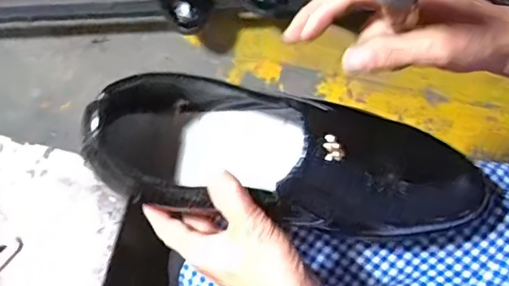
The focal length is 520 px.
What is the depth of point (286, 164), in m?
0.299
